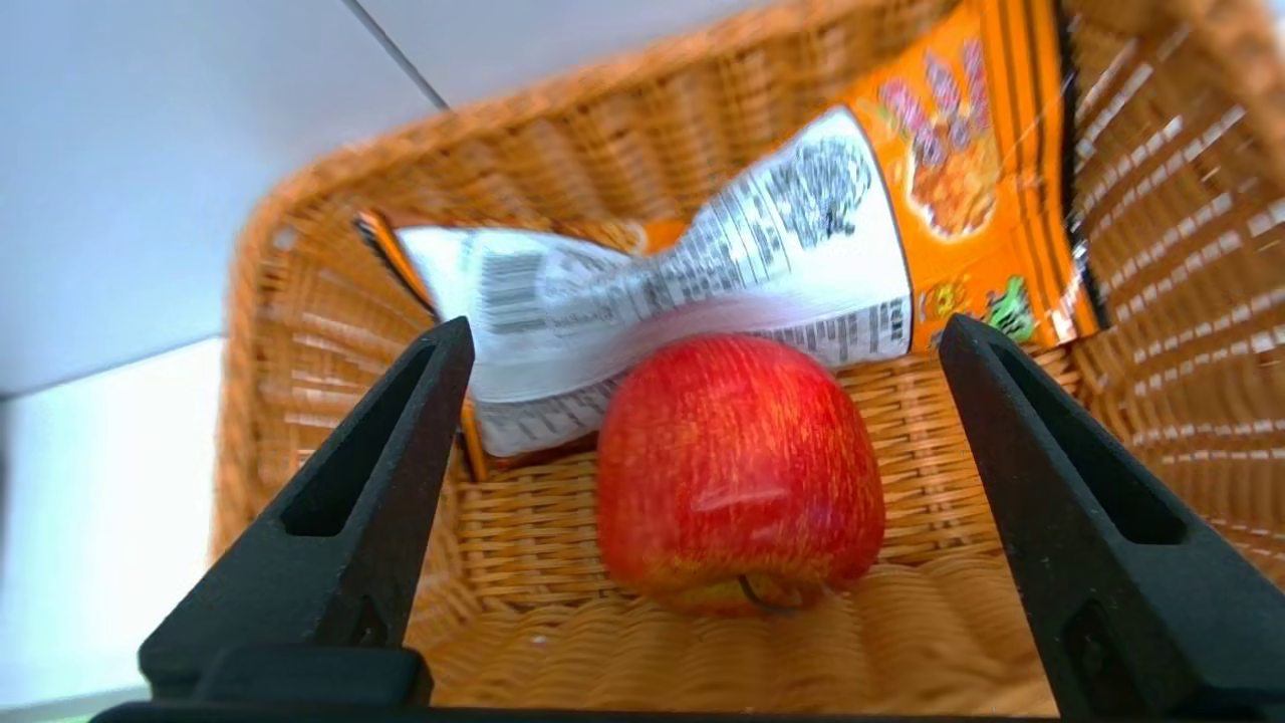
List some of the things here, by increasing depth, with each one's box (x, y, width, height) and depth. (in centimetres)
- brown wicker basket: [214, 0, 1071, 714]; 15.6 cm
- red apple: [597, 335, 288, 280]; 15.8 cm
- orange snack bag: [360, 0, 744, 474]; 17.9 cm

